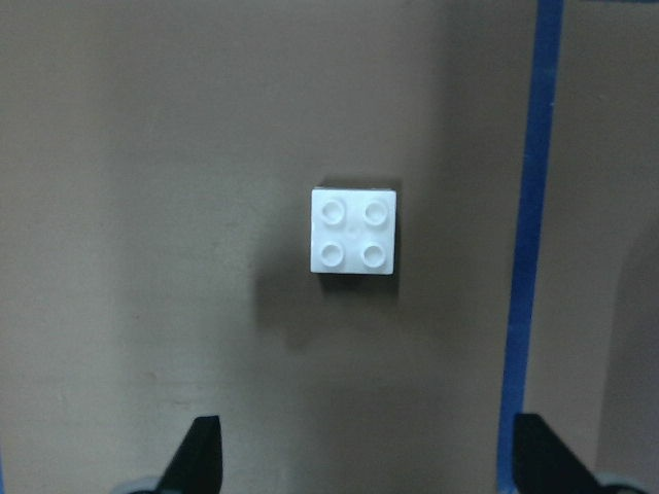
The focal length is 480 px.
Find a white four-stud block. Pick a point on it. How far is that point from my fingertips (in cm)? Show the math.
Where the fingertips would meet: pixel (369, 419), depth ≈ 16.0 cm
White four-stud block: pixel (353, 220), depth ≈ 17.6 cm
Forward = object depth − fingertip depth = 17.6 − 16.0 = 1.6 cm
Right of the fingertips ≈ -0.5 cm
Down from the fingertips ≈ -6.8 cm
Straight-line distance = √(forward² + right² + down²) = √(1.6² + (-0.5)² + (-6.8)²) = 7.0 cm
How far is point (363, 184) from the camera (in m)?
0.19
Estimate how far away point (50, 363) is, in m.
0.20
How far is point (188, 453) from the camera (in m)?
0.12
